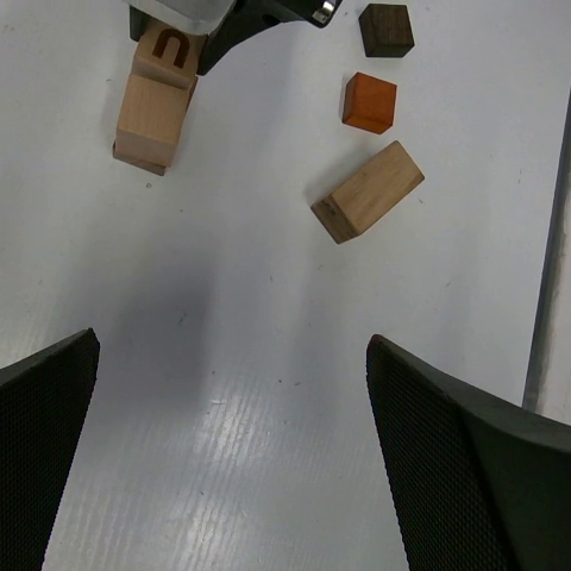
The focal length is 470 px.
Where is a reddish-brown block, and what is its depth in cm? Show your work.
Location: (370, 95)
Edges: (362, 129), (377, 79)
Apparent size = sqrt((377 - 362)**2 + (129 - 79)**2) = 52 px
True size ~ 3.3 cm
Depth = focal length * true size / apparent size = 470 * 3.3 / 52 = 29.8 cm
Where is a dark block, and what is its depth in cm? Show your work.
Location: (386, 24)
Edges: (361, 35), (409, 26)
Apparent size = sqrt((409 - 361)**2 + (35 - 26)**2) = 49 px
True size ~ 3.2 cm
Depth = focal length * true size / apparent size = 470 * 3.2 / 49 = 30.7 cm
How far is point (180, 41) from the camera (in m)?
0.219
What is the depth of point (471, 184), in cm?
32.6
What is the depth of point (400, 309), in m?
0.298
